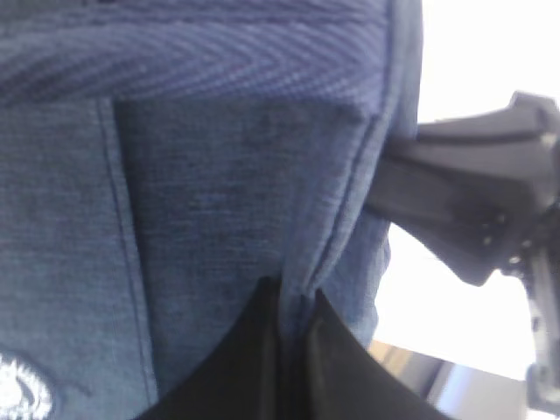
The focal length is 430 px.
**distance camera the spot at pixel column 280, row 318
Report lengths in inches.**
approximately 3.8 in

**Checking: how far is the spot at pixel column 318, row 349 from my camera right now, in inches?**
approximately 3.2 in

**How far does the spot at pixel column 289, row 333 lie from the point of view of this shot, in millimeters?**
approximately 98 mm

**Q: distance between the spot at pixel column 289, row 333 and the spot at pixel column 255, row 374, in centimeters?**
approximately 2.6 cm

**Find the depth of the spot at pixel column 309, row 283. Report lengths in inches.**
approximately 4.3 in

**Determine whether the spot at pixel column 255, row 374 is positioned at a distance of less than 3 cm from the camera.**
no

